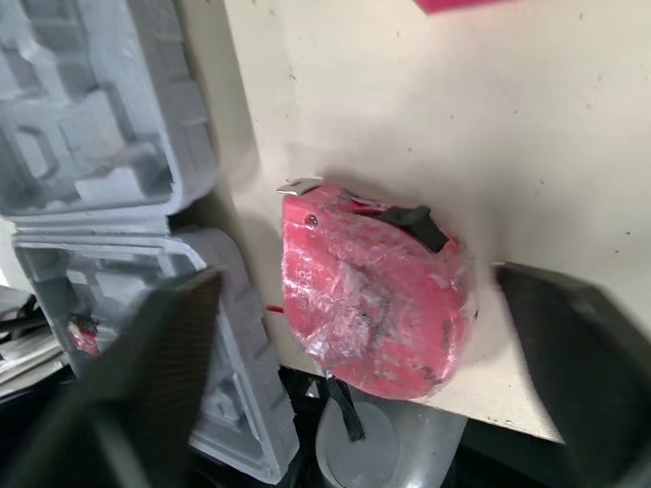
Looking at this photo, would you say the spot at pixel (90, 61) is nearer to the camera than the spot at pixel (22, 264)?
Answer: yes
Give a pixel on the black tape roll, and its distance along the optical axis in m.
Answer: no black tape roll in this image
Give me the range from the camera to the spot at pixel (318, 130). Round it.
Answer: 0.12 m
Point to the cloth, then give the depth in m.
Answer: not in this picture
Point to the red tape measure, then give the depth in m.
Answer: (377, 306), 0.10 m
